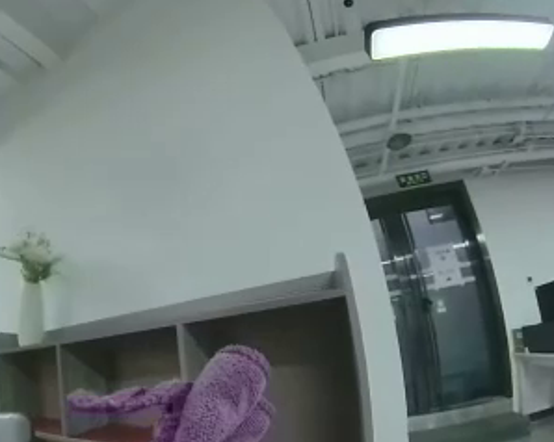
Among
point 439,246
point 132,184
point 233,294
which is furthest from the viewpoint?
point 439,246

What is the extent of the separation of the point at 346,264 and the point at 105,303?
55.0 cm

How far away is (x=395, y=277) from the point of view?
3.138 meters

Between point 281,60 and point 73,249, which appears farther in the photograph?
point 281,60

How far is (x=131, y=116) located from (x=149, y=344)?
681 mm

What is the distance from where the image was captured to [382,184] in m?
3.096

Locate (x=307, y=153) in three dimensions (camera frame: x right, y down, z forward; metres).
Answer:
(0.066, -0.142, 0.629)

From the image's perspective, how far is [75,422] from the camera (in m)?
0.362

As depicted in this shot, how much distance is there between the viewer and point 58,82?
103.2cm

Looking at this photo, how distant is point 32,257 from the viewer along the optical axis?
0.534 meters

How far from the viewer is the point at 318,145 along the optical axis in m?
0.633

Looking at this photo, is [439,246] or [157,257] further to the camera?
[439,246]

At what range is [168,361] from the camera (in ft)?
1.614

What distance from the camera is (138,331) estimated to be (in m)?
0.405

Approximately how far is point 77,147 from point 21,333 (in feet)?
2.098

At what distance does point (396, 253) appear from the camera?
3.233m

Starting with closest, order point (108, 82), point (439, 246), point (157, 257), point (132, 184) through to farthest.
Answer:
point (157, 257), point (132, 184), point (108, 82), point (439, 246)

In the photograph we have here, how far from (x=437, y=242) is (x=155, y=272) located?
334.2 centimetres

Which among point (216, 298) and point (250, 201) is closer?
point (216, 298)

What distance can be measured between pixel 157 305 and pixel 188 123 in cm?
47.6

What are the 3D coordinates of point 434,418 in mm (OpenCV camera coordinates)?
(1743, 1804, 2391)

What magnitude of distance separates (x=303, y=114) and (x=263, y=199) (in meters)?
0.229

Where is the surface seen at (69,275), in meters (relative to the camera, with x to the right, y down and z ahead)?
(-0.559, 0.124, 0.620)
